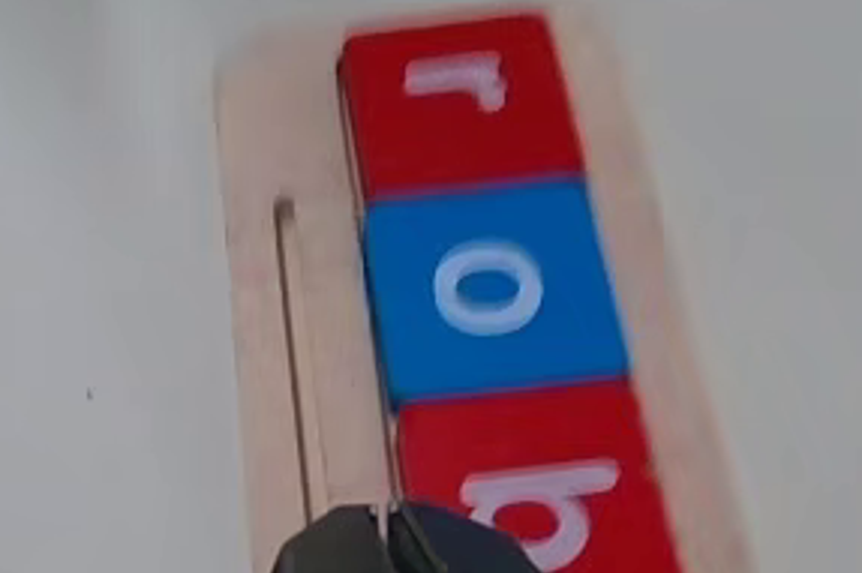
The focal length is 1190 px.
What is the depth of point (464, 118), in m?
0.16
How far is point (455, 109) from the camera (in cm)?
15.8
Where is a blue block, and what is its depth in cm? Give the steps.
Pixel: (491, 283)
Edges: (374, 304), (604, 275)
Apparent size = sqrt((604 - 374)**2 + (304 - 275)**2) = 232 px
Actual size ~ 2.9 cm
Depth = focal length * actual size / apparent size = 1190 * 2.9 / 232 = 14.9 cm
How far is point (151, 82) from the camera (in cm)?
19.2
